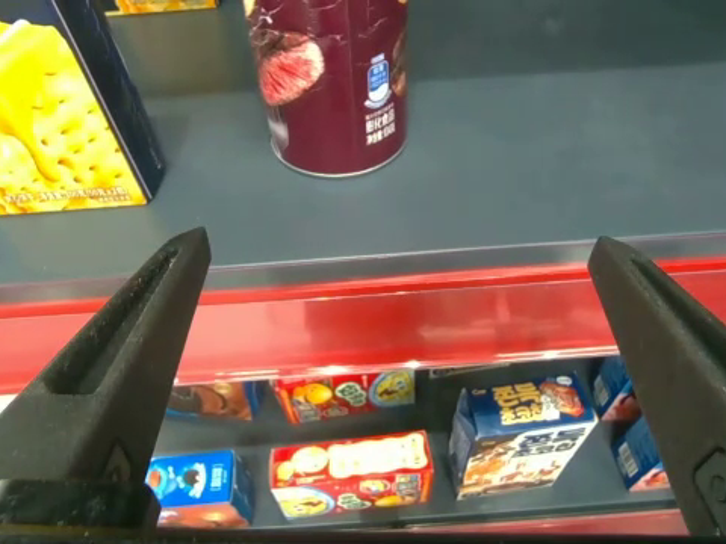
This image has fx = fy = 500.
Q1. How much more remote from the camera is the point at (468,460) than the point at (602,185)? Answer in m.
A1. 0.221 m

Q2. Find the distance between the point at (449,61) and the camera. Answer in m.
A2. 0.287 m

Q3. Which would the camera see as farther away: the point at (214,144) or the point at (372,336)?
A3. the point at (214,144)

